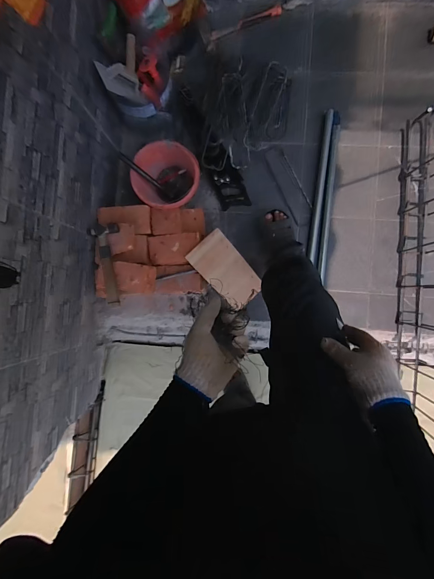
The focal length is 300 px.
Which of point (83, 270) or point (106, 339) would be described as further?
point (106, 339)

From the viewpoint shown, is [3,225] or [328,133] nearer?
[3,225]

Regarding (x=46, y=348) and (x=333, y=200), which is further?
(x=333, y=200)

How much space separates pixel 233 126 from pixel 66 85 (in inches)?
24.63

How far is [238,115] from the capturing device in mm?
1240

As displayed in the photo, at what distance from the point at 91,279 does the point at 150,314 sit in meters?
0.273

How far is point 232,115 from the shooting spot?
124.2 centimetres

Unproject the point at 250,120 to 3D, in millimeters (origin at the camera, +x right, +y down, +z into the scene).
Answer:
(140, -705, 1242)

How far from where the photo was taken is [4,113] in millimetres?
696

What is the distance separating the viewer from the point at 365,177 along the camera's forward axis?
48.47 inches

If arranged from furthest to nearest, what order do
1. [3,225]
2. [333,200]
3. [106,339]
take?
[106,339]
[333,200]
[3,225]

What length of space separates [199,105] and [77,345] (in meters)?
1.111

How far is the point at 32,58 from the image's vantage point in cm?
77.1

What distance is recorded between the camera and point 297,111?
128.0cm

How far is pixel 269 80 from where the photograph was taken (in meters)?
1.266

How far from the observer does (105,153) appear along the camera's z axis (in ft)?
3.993

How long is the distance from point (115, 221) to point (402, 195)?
3.775 ft

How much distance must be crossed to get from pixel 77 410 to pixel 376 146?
5.199ft

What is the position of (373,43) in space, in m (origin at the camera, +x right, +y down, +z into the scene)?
(0.660, -1.040, 1.261)

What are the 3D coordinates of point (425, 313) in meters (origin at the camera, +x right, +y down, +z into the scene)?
(0.836, 0.095, 1.194)

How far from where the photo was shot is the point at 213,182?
1.265m

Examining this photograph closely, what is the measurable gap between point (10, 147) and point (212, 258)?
68.1cm

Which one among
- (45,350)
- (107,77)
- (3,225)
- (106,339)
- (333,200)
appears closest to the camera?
(3,225)
